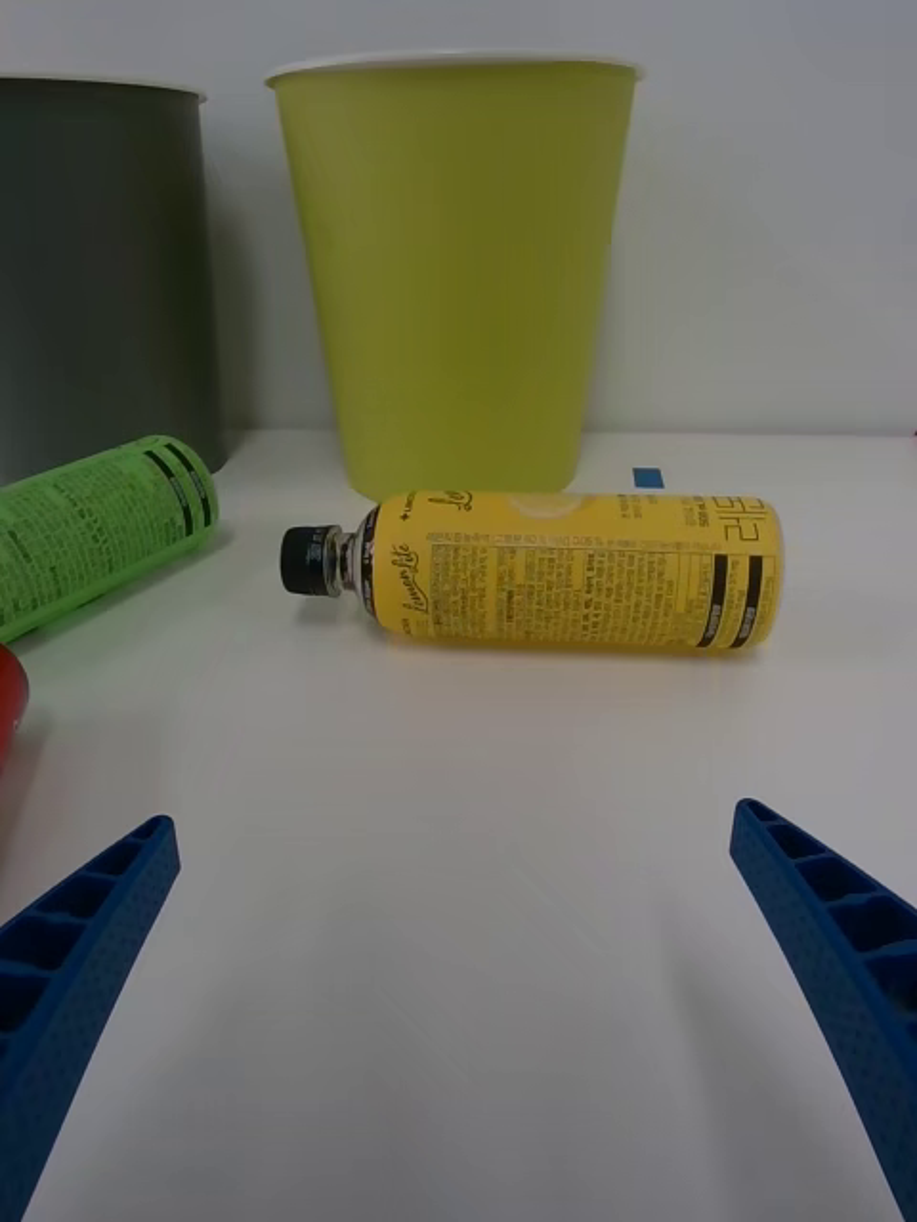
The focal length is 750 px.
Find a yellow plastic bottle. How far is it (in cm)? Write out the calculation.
Location: (564, 568)
Endpoints: (281, 563), (781, 577)
Span in the image = √((781 − 281)² + (577 − 563)²) = 500 px
True span ≈ 20.5 cm
Distance from the camera = focal length × true span ÷ span in the image = 750 × 20.5 ÷ 500 = 30.8 cm
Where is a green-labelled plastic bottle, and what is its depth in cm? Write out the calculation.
Location: (92, 520)
Endpoints: (62, 467), (120, 589)
Span in the image = √((120 − 62)² + (589 − 467)²) = 135 px
True span ≈ 6.4 cm
Distance from the camera = focal length × true span ÷ span in the image = 750 × 6.4 ÷ 135 = 35.6 cm
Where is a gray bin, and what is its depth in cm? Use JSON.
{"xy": [96, 268], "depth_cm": 41.8}
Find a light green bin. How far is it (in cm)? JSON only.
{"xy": [453, 268], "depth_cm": 38.4}
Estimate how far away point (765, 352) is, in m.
0.561
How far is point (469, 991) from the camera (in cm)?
19.4
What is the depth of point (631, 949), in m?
0.204
